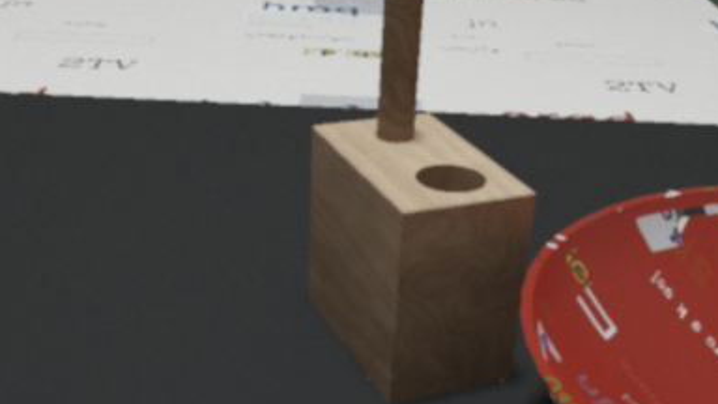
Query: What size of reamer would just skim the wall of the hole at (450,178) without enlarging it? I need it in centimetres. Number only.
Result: 1.9
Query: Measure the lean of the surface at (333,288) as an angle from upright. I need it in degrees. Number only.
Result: 0
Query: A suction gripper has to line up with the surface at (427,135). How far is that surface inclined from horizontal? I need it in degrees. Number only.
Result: 0
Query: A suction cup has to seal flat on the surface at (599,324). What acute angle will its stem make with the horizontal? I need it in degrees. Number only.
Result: 48
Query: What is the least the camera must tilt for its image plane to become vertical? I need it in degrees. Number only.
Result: 24
